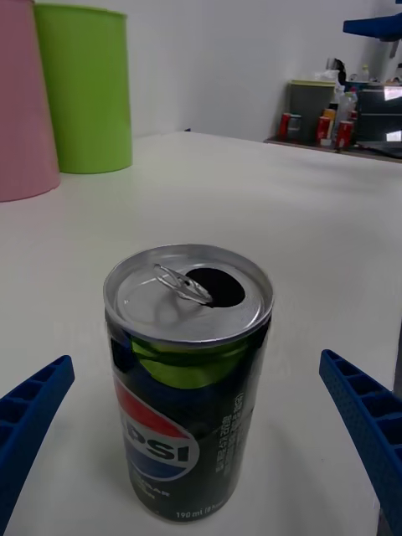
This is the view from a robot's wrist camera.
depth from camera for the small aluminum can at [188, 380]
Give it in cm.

9.1 centimeters

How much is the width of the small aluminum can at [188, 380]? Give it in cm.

4.8 centimeters

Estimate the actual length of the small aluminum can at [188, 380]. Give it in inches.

4.4 inches

